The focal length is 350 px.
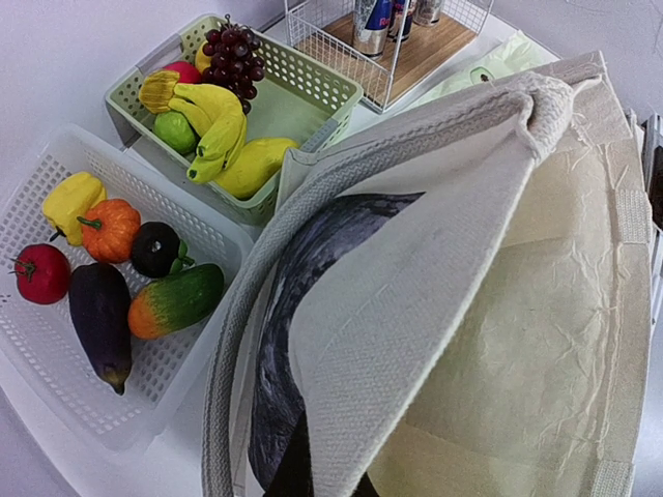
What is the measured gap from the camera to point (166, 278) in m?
0.352

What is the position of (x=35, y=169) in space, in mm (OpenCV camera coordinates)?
(-368, -95, 345)

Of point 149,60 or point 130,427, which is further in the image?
point 149,60

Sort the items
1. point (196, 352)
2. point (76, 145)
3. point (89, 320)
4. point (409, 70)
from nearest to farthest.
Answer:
point (196, 352) < point (89, 320) < point (76, 145) < point (409, 70)

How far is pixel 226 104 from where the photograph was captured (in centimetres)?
36.0

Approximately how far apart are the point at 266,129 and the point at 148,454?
44.8 cm

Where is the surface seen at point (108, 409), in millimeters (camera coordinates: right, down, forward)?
(-233, 183, 309)

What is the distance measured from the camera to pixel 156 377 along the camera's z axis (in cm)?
36.3

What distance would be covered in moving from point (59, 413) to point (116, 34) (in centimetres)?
45.1

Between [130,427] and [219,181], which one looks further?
[219,181]

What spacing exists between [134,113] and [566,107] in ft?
1.713

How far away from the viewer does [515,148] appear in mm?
76

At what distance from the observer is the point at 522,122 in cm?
7.4

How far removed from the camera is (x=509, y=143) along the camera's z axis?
0.259ft

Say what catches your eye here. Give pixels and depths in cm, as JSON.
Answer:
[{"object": "green basket", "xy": [311, 88], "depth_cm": 45.2}]

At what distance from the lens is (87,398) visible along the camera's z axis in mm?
302

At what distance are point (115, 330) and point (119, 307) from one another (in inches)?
1.08

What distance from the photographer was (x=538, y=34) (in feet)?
1.878
